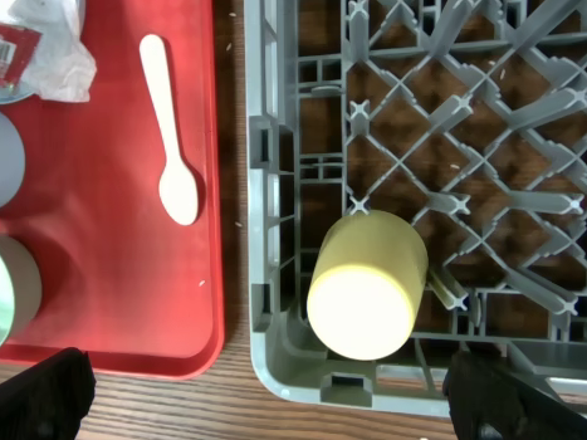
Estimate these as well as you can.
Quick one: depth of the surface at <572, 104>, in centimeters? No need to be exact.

From the viewpoint of this photo, the surface at <572, 104> is 22 cm away.

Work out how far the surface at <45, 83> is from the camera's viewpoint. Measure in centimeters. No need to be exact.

The camera is separated from the surface at <45, 83> by 32 cm.

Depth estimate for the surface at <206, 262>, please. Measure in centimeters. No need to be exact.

From the lens, the surface at <206, 262> is about 34 cm away.

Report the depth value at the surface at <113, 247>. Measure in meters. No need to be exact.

The camera sees the surface at <113, 247> at a depth of 0.36 m.

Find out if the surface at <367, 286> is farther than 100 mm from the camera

Yes

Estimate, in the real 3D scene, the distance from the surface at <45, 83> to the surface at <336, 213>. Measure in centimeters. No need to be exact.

The surface at <45, 83> and the surface at <336, 213> sit about 26 cm from each other.

